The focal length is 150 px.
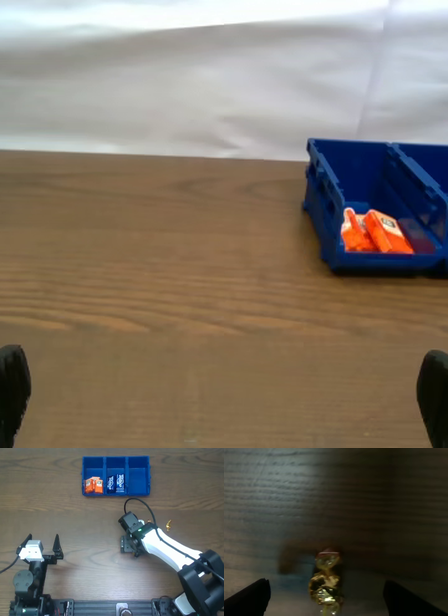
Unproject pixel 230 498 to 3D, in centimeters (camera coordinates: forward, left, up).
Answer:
(8.9, 6.4, 2.0)

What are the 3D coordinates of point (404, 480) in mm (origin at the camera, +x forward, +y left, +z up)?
(88, -38, 29)

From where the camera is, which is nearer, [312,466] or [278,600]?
[312,466]

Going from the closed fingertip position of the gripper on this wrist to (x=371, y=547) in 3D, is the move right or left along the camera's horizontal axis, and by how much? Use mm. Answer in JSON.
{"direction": "right", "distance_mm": 27}

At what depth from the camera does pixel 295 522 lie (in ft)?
0.312

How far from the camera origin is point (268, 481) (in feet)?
0.284

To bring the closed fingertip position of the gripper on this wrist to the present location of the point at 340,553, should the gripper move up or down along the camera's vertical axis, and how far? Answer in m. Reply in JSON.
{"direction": "up", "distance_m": 0.018}

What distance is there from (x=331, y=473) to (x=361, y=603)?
0.303 ft

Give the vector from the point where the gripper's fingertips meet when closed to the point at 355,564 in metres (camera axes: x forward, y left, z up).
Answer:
(0.005, -0.017, 0.010)

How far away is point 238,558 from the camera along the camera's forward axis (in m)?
0.102

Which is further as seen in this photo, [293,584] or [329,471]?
[293,584]

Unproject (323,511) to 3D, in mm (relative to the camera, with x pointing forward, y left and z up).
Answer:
(93, 8, 13)

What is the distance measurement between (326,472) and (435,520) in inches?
2.81

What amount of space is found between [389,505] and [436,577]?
0.061 metres

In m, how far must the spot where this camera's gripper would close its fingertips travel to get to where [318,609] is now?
0.033

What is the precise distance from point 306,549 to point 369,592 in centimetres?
5.5

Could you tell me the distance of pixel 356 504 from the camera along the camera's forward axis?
92mm

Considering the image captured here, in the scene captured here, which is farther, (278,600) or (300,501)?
(278,600)

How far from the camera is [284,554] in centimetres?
10.1

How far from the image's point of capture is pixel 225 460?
0.083 m

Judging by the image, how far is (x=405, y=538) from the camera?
3.86 inches

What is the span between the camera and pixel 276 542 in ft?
0.325

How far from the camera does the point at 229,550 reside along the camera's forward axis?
0.100m

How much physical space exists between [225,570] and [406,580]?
0.128 meters

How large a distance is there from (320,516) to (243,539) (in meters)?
0.053
